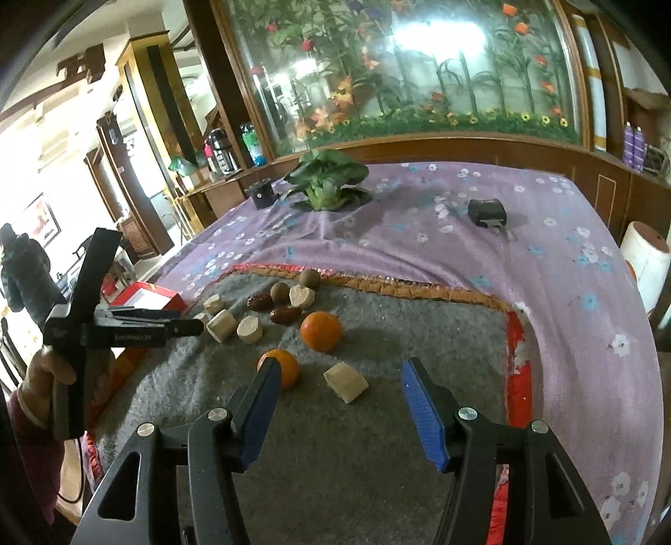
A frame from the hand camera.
depth order the orange seen at [287, 369] vs point [238, 164] - farther: Point [238, 164]
the beige wedge seen at [346, 384] vs point [137, 376] nearer camera: The beige wedge seen at [346, 384]
sensor-to-point [209, 430] distance: 0.063 metres
viewer distance to point [396, 465]: 0.134 metres
sensor-to-point [479, 350] distance: 0.173 metres
spatial distance the orange seen at [287, 369] to point [209, 430]: 0.127 metres
camera depth of point [297, 87]: 1.082 metres
distance point [238, 164] to the beige wedge seen at [346, 384]: 1.919 metres
